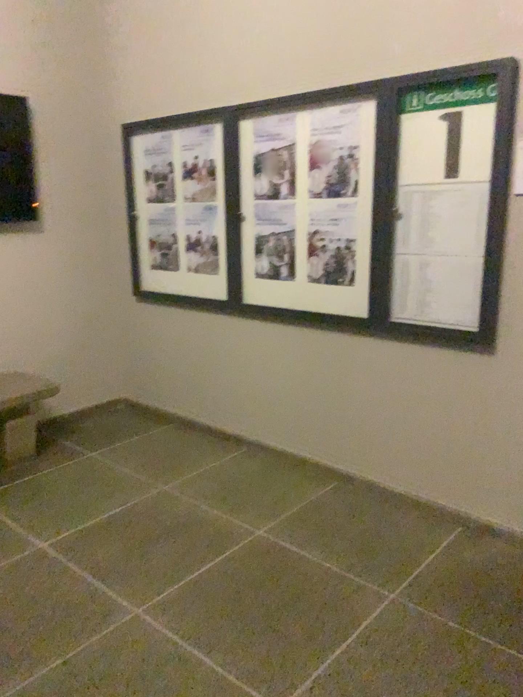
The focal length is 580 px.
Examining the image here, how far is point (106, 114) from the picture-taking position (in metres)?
3.89

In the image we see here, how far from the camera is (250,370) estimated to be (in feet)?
11.5

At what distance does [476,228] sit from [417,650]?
1.64 m

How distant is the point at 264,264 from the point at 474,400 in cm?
137

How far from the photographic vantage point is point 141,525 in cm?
267

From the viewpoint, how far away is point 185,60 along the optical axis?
3432 millimetres

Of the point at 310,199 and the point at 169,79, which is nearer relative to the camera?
the point at 310,199

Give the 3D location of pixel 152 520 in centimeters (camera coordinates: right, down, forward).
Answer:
(-51, 84, 271)

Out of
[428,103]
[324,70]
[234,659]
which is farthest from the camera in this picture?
[324,70]

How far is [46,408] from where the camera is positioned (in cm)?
392

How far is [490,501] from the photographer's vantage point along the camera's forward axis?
2.60m

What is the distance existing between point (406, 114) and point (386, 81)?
171 mm

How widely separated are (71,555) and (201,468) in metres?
0.94

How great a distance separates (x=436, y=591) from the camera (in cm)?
221

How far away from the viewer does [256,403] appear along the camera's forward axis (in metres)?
3.52

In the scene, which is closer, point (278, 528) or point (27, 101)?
point (278, 528)

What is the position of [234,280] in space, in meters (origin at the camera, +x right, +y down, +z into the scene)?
(-0.16, -0.36, 3.47)

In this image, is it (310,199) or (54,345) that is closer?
(310,199)

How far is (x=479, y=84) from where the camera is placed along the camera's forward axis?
2.33 meters

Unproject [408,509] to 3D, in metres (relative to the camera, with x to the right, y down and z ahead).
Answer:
(0.71, 0.81, 2.79)

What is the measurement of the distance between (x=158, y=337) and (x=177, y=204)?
946mm

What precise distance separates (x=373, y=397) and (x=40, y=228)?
2349 mm

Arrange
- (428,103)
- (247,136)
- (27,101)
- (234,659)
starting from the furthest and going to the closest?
1. (27,101)
2. (247,136)
3. (428,103)
4. (234,659)
